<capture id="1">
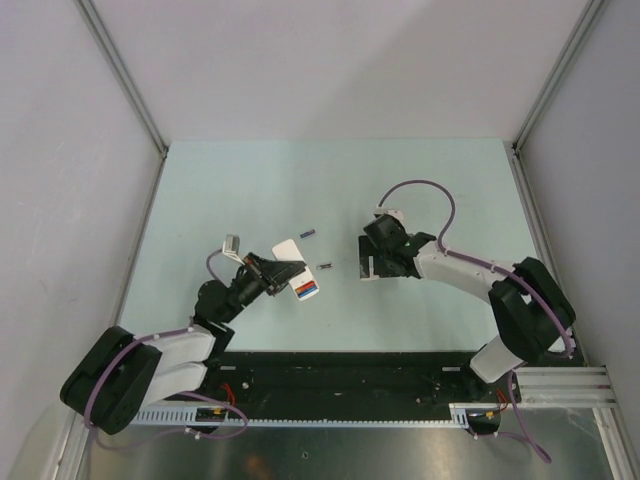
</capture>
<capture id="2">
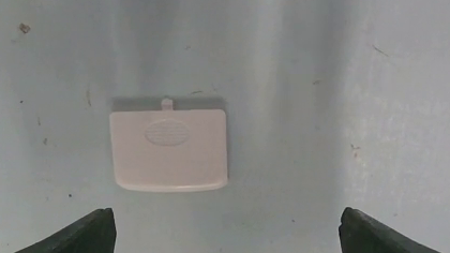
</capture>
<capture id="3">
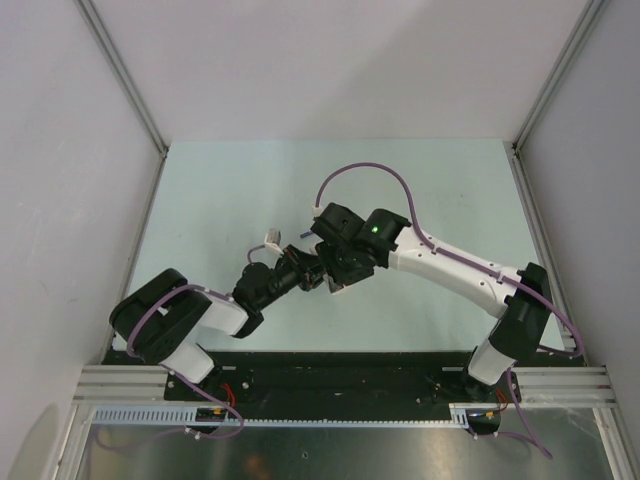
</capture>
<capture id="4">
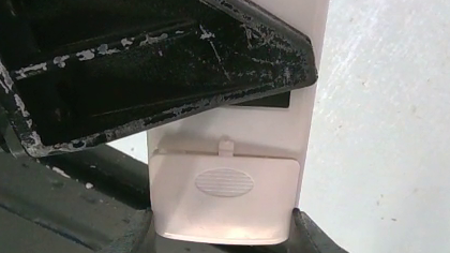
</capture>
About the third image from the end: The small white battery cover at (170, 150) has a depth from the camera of 18.1 cm.
